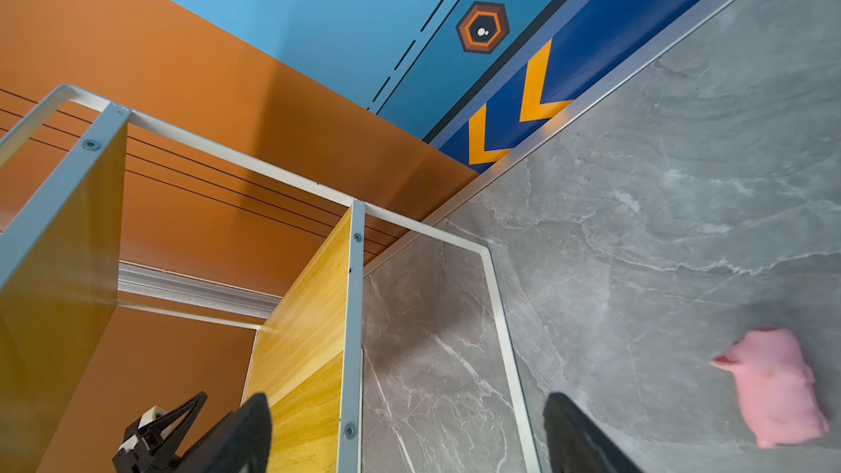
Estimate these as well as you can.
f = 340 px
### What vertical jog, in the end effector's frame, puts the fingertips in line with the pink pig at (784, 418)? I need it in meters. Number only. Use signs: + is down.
0.052

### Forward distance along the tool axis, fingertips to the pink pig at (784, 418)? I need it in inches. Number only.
1.2

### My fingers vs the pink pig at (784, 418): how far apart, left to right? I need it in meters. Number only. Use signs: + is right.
0.165

